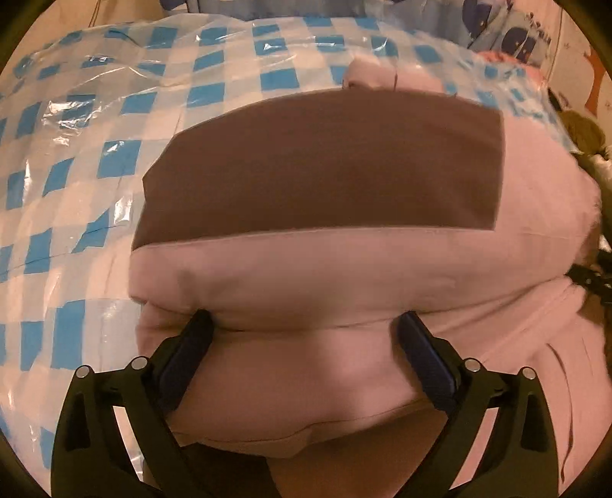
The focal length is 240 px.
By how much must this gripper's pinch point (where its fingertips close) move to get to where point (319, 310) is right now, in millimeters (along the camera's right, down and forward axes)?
(6, -11, -38)

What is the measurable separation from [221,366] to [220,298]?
0.102 feet

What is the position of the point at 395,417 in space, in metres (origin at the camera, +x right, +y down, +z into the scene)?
(0.040, 0.074, 0.080)

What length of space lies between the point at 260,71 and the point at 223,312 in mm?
331

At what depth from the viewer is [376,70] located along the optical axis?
0.161m

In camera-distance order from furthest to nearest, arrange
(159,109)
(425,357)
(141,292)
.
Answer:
(159,109), (141,292), (425,357)

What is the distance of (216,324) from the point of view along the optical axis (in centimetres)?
10.2

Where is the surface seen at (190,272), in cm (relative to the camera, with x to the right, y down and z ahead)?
(-4.8, 0.9, 9.1)

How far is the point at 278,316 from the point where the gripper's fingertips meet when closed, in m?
0.038

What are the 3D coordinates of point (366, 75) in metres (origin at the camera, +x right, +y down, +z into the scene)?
(0.055, -0.155, 0.164)

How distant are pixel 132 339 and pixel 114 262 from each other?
0.065 metres

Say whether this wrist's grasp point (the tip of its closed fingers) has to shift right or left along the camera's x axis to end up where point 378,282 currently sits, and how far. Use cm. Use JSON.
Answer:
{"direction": "right", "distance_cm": 2.8}

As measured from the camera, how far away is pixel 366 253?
85mm

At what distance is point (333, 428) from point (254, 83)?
355mm

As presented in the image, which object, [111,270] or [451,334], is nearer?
[451,334]

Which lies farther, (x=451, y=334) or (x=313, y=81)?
(x=313, y=81)

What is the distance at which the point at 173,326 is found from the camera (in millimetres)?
99

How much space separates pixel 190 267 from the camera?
0.298ft

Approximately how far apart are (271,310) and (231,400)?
43mm

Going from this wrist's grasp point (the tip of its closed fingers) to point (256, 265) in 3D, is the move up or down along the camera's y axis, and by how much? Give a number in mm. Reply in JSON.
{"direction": "up", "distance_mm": 29}

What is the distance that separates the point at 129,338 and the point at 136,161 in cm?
18.8

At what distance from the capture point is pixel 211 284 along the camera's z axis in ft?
0.298

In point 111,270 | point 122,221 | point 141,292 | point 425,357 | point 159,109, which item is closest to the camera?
point 425,357

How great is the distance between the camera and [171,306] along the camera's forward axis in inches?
3.86

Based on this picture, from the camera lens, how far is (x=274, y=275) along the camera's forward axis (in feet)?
0.286

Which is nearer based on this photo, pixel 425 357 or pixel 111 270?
pixel 425 357

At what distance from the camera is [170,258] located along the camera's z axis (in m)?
0.093
